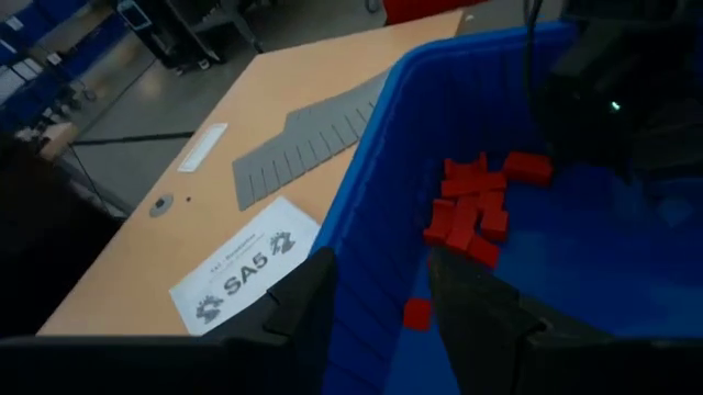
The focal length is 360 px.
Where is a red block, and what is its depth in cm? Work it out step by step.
Pixel: (419, 306)
Edge pixels: (416, 329), (418, 298)
Span in the image = √((418 - 416)² + (329 - 298)²) = 31 px
True span ≈ 3.7 cm
Distance from the camera = focal length × true span / span in the image = 360 × 3.7 / 31 = 43.0 cm
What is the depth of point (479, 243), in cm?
45.3
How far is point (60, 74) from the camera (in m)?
4.516
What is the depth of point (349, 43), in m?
1.024
